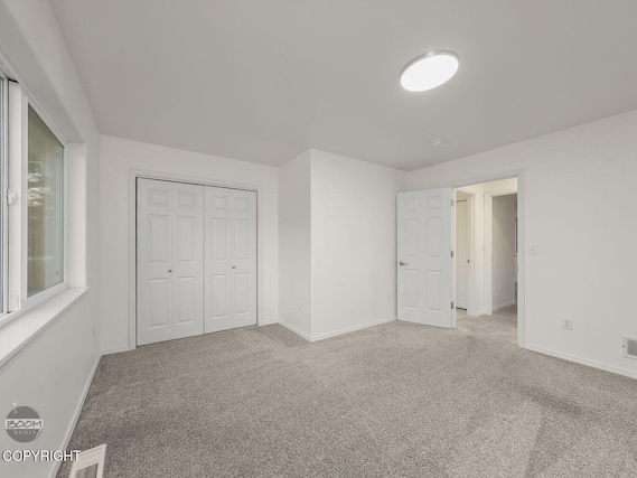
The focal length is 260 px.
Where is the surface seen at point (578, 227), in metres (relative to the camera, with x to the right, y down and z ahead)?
(2.65, -0.11, 2.70)

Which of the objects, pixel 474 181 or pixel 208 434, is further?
pixel 474 181

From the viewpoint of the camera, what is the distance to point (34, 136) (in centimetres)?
154

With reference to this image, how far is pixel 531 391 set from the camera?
7.07 ft

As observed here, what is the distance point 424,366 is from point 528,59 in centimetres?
258

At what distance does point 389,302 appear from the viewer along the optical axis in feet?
13.4

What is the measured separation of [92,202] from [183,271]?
127 cm

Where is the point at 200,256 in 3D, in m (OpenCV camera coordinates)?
(-1.57, 0.24, 3.47)

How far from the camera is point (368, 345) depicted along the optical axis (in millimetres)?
3094

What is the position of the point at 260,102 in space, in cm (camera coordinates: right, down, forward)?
(-50, -117, 223)

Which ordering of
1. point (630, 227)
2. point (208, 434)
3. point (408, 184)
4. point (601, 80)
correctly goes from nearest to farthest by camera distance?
point (208, 434)
point (601, 80)
point (630, 227)
point (408, 184)

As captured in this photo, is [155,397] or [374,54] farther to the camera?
[155,397]

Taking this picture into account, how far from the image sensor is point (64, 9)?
134 cm

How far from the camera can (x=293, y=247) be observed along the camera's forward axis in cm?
365

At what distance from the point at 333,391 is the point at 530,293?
2.53 m

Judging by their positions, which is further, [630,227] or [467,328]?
[467,328]

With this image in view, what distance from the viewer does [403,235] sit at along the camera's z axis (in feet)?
13.6

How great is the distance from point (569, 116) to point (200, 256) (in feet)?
14.1

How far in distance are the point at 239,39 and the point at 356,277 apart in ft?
9.72

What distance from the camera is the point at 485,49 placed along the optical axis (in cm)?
164

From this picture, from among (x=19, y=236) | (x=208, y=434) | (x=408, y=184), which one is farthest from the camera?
(x=408, y=184)

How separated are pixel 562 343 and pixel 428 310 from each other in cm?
145

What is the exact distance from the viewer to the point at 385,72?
6.08ft
